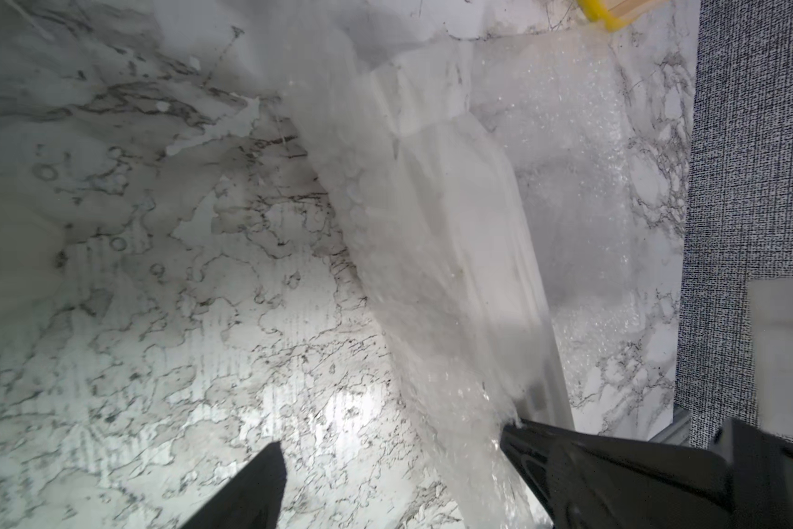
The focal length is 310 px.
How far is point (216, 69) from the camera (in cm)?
13.9
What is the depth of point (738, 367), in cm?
48.2
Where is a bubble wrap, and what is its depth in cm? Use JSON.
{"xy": [546, 102], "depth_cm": 26.3}
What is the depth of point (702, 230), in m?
0.505
